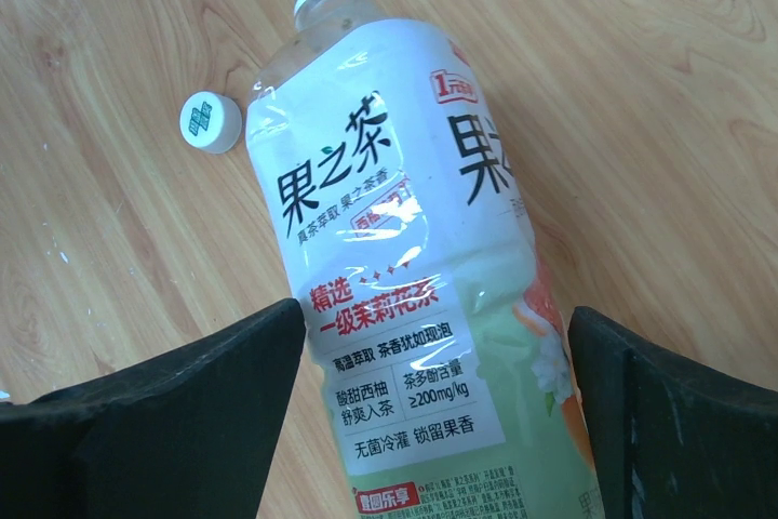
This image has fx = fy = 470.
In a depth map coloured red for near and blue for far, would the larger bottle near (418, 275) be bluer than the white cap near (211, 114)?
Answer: no
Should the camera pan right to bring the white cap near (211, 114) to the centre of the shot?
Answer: no
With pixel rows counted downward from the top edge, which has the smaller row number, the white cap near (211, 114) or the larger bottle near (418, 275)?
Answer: the white cap
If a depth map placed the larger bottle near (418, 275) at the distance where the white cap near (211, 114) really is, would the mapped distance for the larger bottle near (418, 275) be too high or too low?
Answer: too high
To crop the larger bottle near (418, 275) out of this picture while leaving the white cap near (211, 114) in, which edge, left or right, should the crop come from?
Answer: right
